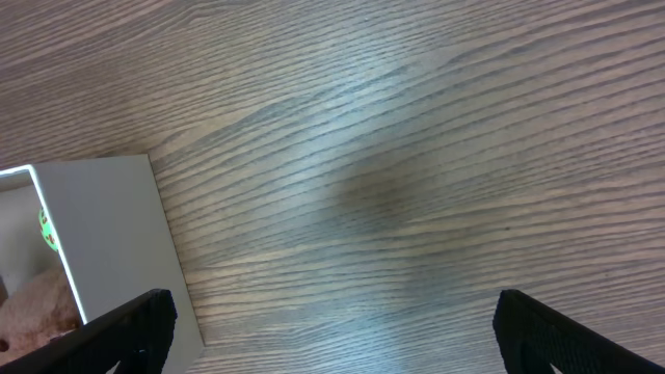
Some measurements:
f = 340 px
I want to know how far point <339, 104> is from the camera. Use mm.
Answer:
265 mm
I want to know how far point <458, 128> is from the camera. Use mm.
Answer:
258 mm
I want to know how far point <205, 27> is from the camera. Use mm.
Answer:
268 mm
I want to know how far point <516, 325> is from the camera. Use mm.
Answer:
83 mm
